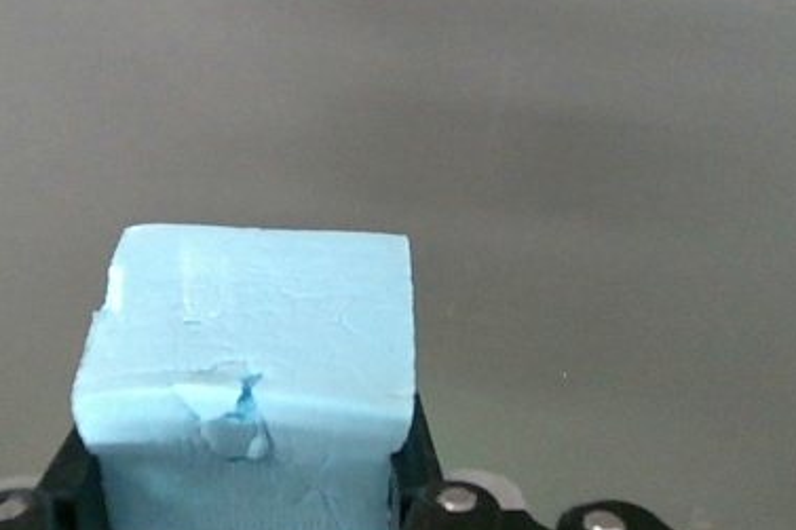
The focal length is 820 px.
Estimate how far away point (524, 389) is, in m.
0.668
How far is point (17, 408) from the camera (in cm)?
68.8
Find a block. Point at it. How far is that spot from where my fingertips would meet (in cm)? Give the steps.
Where the fingertips would meet: pixel (257, 468), depth ≈ 16.4 cm
Block: pixel (243, 391), depth ≈ 12.7 cm
Forward = object depth - fingertip depth = 12.7 - 16.4 = -3.7 cm
Right of the fingertips ≈ 0.0 cm
Down from the fingertips ≈ -2.6 cm
Total distance = sqrt(forward^2 + right^2 + down^2) = sqrt((-3.7)^2 + 0.0^2 + (-2.6)^2) = 4.5 cm
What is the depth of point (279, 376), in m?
0.129
